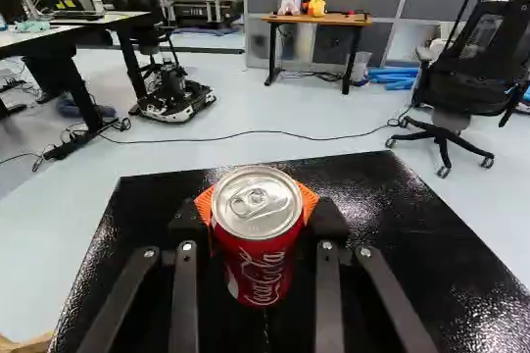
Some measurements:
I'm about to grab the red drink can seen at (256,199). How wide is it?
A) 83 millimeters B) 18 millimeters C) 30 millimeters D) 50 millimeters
D) 50 millimeters
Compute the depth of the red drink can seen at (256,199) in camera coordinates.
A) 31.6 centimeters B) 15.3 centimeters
B) 15.3 centimeters
